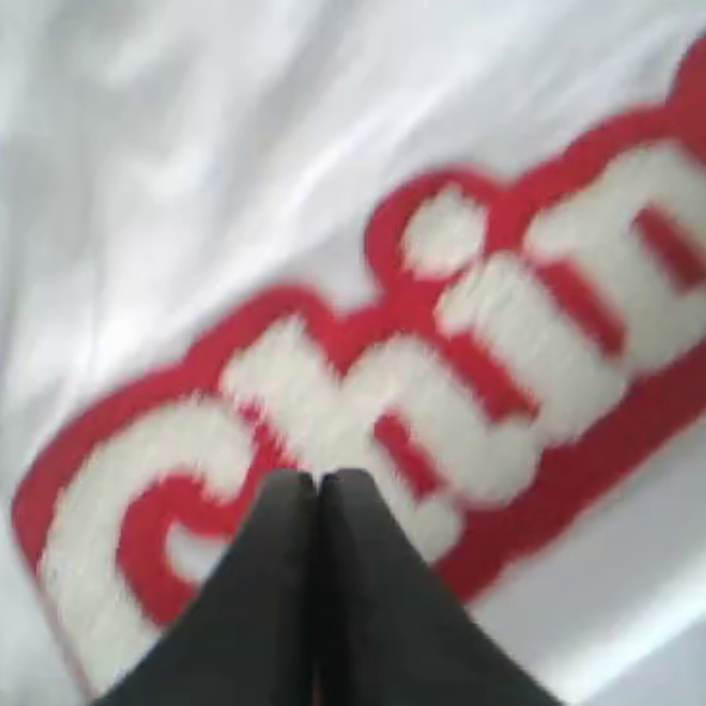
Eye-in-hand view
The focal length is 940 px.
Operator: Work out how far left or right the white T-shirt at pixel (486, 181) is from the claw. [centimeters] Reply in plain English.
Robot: Approximately 4.3 centimetres right.
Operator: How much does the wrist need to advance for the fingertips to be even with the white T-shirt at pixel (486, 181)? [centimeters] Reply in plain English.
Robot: It's 12.2 centimetres.
